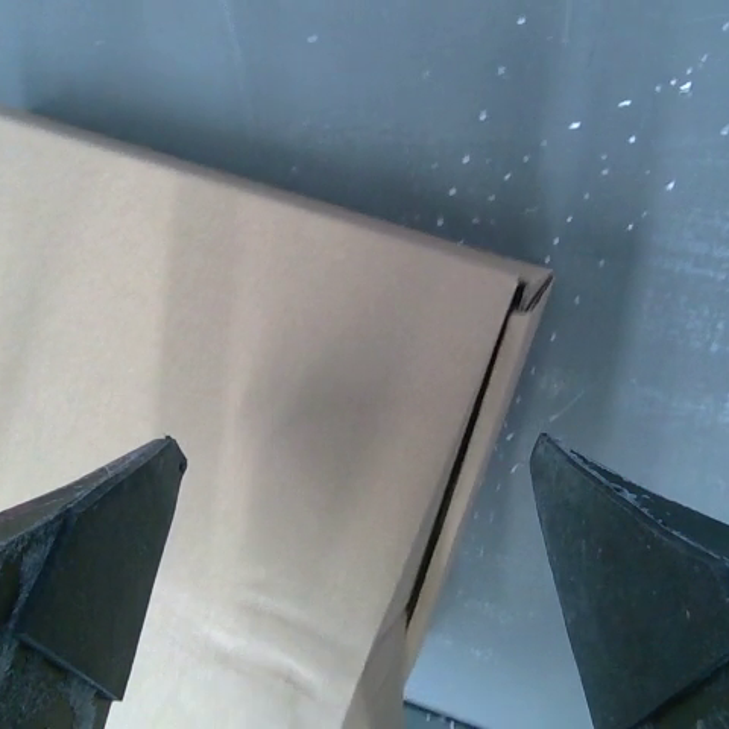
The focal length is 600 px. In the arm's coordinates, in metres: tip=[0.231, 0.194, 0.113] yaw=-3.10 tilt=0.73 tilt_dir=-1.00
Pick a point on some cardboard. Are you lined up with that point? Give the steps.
Cardboard: pixel (94, 296)
Spot straight below the gripper: (387, 424)
Offset right in the picture: about -0.100 m
Offset up in the picture: about 0.030 m
Picture right, in the arm's axes = (cos(yaw), sin(yaw)) = (cos(-3.10), sin(-3.10)) = (-0.999, -0.042)
Picture up, in the arm's axes = (-sin(yaw), cos(yaw)) = (0.042, -0.999)
Move = offset right * picture right + offset up * picture up = -0.100 * (-0.999, -0.042) + 0.030 * (0.042, -0.999) = (0.101, -0.026) m
Goal = tip + move = (0.231, 0.194) + (0.101, -0.026) = (0.332, 0.168) m
Length of the move = sqrt(0.101^2 + (-0.026)^2) = 0.104 m
Lined up (within 0.02 m)? 0.104 >= 0.02, so no
